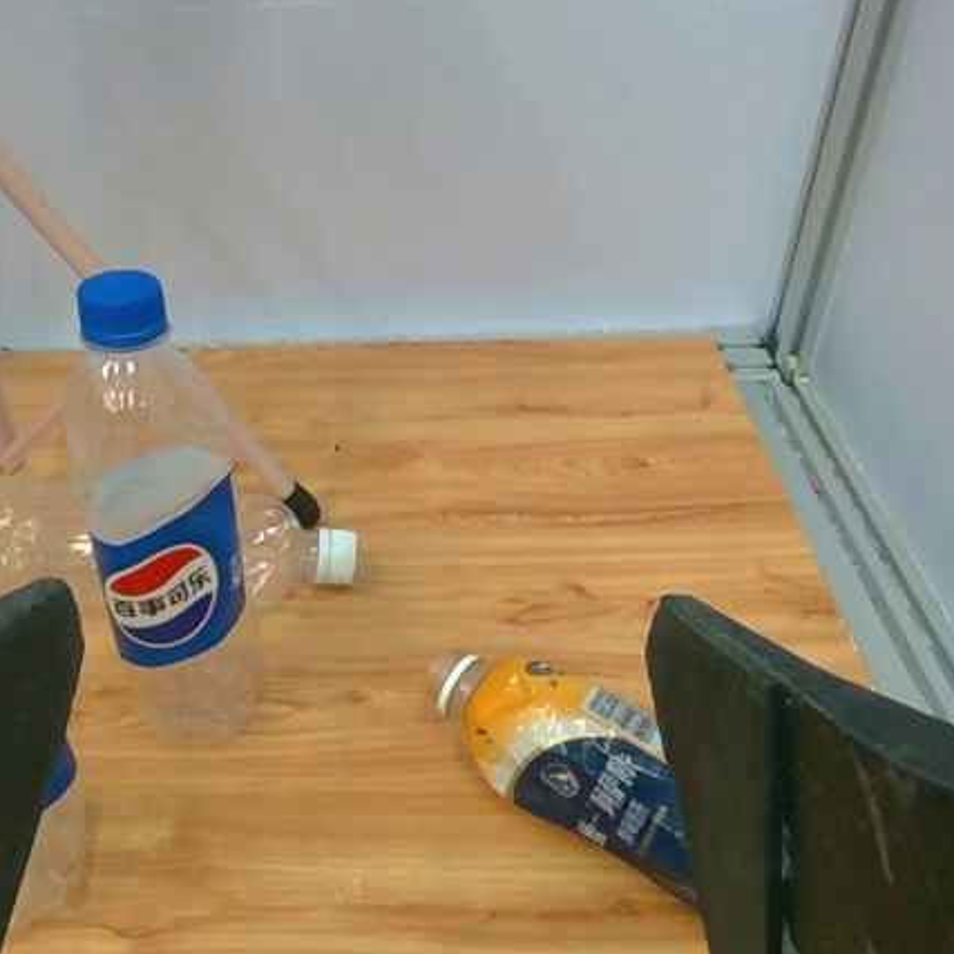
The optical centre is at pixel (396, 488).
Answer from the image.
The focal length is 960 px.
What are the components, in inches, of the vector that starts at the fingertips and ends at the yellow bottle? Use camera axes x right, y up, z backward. (2.9, -3.3, -9.6)
